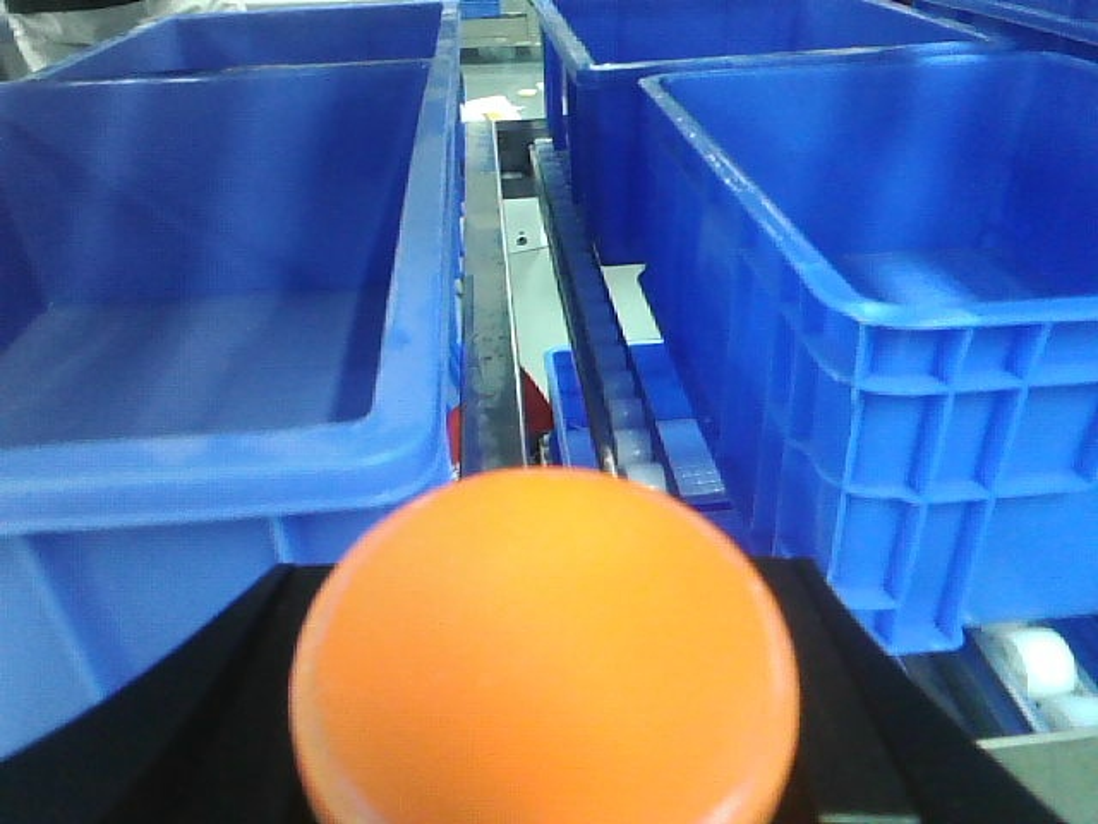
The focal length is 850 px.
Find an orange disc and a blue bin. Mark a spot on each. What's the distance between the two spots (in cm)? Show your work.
Orange disc: pixel (542, 648), depth ≈ 7.7 cm
Blue bin: pixel (863, 361), depth ≈ 28.5 cm
Difference in the image plane ≈ 11.6 cm
Depth difference = 28.5 - 7.7 = 20.8 cm
Straight-line distance = √(difference in the image plane² + depth difference²) = √(11.6² + 20.8²) = 23.8 cm
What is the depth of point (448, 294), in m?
0.28
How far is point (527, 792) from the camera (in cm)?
6.6
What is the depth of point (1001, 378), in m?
0.29
